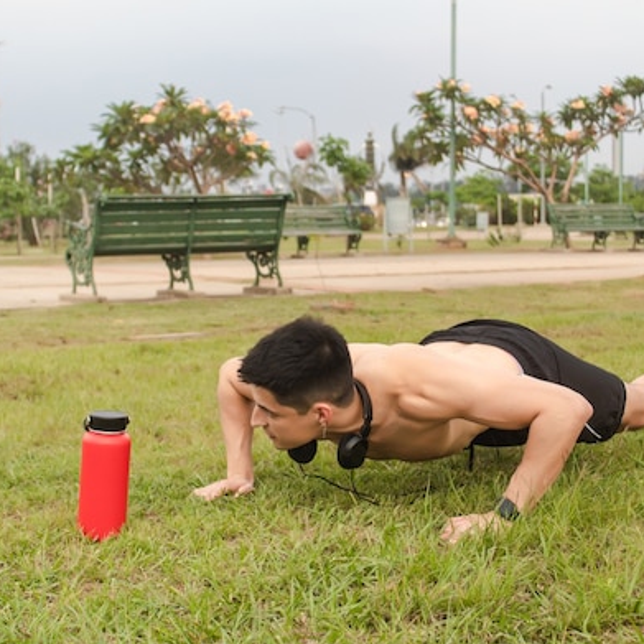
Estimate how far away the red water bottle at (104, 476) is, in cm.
311.5
